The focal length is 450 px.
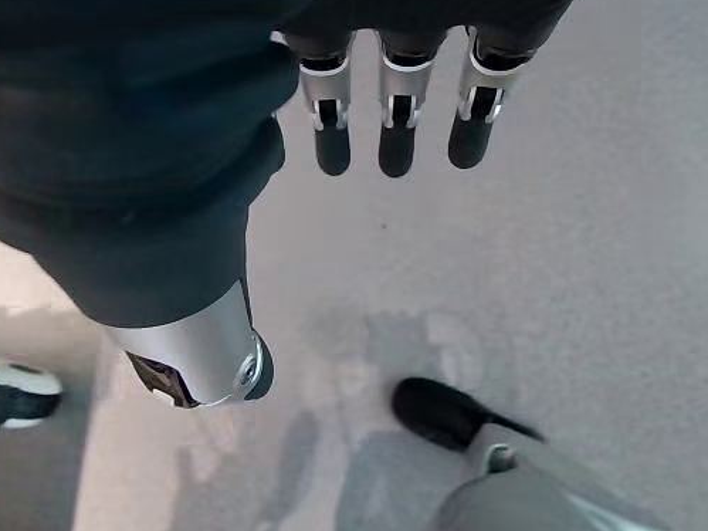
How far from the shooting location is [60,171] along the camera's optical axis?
0.216 feet

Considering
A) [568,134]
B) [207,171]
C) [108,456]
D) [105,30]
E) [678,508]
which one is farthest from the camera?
[568,134]

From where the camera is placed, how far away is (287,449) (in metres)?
0.580

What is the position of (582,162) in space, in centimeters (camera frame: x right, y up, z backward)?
(33.1, 14.9, -65.6)

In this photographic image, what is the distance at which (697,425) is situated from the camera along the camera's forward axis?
0.559m

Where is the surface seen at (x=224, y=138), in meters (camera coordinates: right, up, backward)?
(-0.022, 0.021, -0.075)

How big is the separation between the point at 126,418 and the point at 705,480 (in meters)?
0.733

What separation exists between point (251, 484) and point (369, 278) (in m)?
0.306

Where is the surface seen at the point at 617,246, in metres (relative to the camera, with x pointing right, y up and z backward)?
(0.361, 0.026, -0.621)

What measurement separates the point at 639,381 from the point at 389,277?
341 millimetres

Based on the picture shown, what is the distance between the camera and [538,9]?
0.289 ft

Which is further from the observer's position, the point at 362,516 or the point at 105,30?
the point at 362,516

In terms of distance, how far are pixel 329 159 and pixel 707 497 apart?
63.7cm

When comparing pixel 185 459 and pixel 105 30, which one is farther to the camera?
pixel 185 459

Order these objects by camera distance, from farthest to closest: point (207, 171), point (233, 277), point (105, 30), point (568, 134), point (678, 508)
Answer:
point (568, 134) > point (678, 508) > point (233, 277) > point (207, 171) > point (105, 30)

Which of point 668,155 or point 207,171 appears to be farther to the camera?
point 668,155

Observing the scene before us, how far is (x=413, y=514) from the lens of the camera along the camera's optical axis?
0.550 metres

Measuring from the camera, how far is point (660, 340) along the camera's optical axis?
1.926ft

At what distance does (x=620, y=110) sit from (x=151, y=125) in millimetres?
773

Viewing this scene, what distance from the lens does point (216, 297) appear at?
11.1 cm

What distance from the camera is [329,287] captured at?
24.76 inches

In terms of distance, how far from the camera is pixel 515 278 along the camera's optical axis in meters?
0.617

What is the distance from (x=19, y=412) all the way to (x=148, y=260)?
0.602 metres
